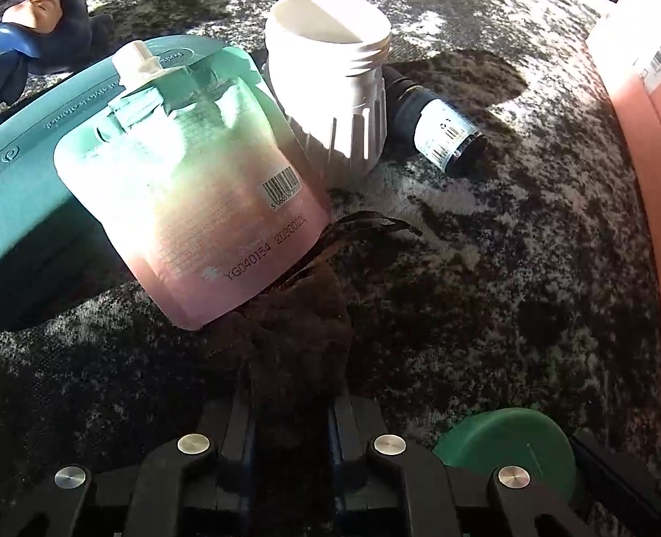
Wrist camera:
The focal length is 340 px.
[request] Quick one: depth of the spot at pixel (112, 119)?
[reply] I'd say 9.0 cm.
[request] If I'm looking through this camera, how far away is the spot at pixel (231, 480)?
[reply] Around 7.0 cm.
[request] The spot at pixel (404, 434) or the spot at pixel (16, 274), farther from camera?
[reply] It would be the spot at pixel (404, 434).
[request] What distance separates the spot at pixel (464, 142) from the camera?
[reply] That's 14.3 cm.
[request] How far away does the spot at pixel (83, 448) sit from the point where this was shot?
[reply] I'd say 9.6 cm.
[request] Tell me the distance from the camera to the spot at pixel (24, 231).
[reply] Looks like 8.4 cm.
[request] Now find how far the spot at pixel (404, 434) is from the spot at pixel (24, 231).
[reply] Roughly 12.8 cm.
